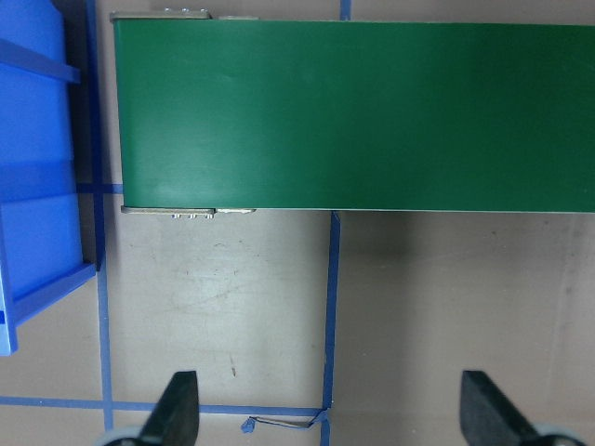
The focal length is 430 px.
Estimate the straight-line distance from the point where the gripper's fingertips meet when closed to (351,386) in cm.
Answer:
33.4

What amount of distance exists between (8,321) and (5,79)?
0.18 metres

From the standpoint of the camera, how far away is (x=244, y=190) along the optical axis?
1.197 feet

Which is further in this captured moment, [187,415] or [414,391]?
[414,391]

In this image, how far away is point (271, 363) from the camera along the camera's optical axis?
46.5 centimetres

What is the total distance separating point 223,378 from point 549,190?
368 millimetres

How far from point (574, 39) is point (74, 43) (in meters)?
0.44

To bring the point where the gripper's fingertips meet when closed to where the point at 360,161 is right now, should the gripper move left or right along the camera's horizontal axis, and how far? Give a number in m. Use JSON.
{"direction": "right", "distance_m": 0.038}

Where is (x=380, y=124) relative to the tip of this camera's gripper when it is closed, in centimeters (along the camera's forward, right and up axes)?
(19.6, 5.4, 14.0)

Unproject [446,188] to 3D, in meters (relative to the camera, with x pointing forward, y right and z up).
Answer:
(0.363, 0.124, 0.031)

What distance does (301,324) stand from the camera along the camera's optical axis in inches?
18.01

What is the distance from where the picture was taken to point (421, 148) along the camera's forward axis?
35.9 cm

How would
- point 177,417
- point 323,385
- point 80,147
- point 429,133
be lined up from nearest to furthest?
point 177,417
point 429,133
point 80,147
point 323,385

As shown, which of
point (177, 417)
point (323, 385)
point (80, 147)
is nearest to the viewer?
point (177, 417)

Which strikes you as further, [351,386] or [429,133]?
[351,386]

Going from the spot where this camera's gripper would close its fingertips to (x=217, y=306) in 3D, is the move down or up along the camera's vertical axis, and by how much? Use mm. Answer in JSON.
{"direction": "down", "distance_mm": 28}

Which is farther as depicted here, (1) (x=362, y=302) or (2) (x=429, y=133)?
(1) (x=362, y=302)

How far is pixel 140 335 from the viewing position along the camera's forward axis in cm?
46.1

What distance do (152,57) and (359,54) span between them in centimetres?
16.7

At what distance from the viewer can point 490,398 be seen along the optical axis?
0.12m

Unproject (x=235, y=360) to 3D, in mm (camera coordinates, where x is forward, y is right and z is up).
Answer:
(465, -69, -147)

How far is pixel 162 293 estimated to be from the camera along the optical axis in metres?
0.45

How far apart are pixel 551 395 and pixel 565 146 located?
28.0 centimetres

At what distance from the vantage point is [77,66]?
1.357ft

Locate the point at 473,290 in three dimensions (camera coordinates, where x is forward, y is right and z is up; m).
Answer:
(0.450, 0.181, -0.068)

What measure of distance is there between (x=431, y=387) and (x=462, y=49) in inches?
13.43

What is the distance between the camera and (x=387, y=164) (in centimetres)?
36.1
